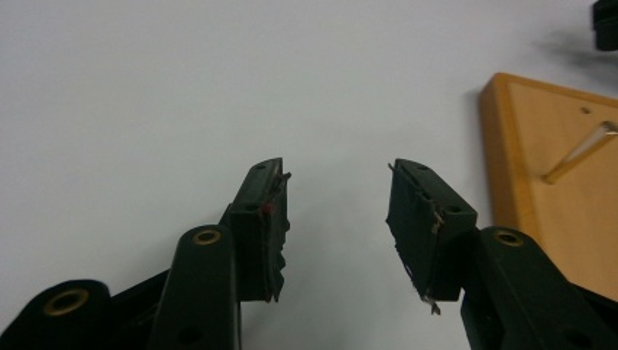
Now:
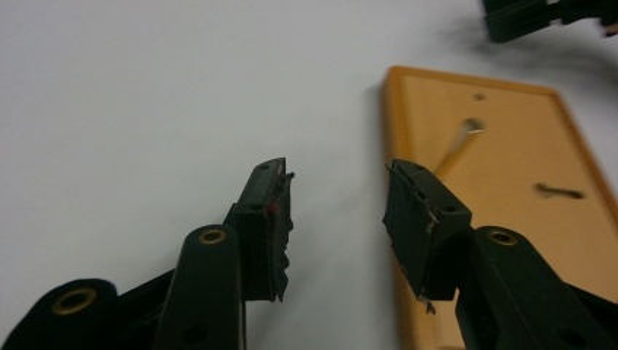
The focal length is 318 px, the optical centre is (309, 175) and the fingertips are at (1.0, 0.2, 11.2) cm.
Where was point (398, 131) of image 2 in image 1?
[508, 133]
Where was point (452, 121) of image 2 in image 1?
[560, 130]
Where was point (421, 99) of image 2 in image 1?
[528, 106]
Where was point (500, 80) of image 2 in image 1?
[604, 97]
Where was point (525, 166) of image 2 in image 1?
out of view
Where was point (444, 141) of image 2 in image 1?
[553, 147]
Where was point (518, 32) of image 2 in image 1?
out of view
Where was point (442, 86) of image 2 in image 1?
[548, 96]
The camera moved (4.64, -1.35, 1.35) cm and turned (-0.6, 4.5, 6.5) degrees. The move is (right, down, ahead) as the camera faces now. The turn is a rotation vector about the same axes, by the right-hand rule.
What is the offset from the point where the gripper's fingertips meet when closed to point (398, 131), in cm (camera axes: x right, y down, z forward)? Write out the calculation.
Match in image 1: (508, 133)
Lens distortion: small
With the camera's turn undone = (508, 133) rotated by (0.6, -4.5, -6.5) degrees = (469, 112)
Shift in x = 469 - 398 = 71 px
Pixels from centre = 469 - 309 = 160 px
Depth = (focal length * move right - pixels from centre * move ahead) / shift = (318 * 4.64 - 160 * 1.35) / 71 = (1475.52 - 216) / 71 = 1259.52 / 71 = 17.7 cm
Right of the camera = (x - centre x) * depth / focal length = (398 - 309) * 17.7 / 318 = 5.0 cm
Down from the camera = (y - centre y) * depth / focal length = (131 - 175) * 17.7 / 318 = -2.4 cm
Offset = (right, down, depth) - fingertips = (5.0, -2.4, 17.7) - (1.0, 0.2, 11.2) = (4.0, -2.6, 6.5) cm
If I closed now, would that point be between the fingertips? no
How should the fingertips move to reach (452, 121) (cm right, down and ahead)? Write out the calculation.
Match in image 1: (560, 130)
Lens distortion: small
With the camera's turn undone = (560, 130) rotated by (0.6, -4.5, -6.5) degrees = (516, 104)
Shift in x = 516 - 452 = 64 px
Pixels from centre = 516 - 309 = 207 px
Depth = (focal length * move right - pixels from centre * move ahead) / shift = (318 * 4.64 - 207 * 1.35) / 64 = (1475.52 - 279.45) / 64 = 1196.07 / 64 = 18.7 cm
Right of the camera = (x - centre x) * depth / focal length = (452 - 309) * 18.7 / 318 = 8.4 cm
Down from the camera = (y - centre y) * depth / focal length = (121 - 175) * 18.7 / 318 = -3.2 cm
Offset = (right, down, depth) - fingertips = (8.4, -3.2, 18.7) - (1.0, 0.2, 11.2) = (7.4, -3.4, 7.5) cm
If I closed now, would that point be between the fingertips? no
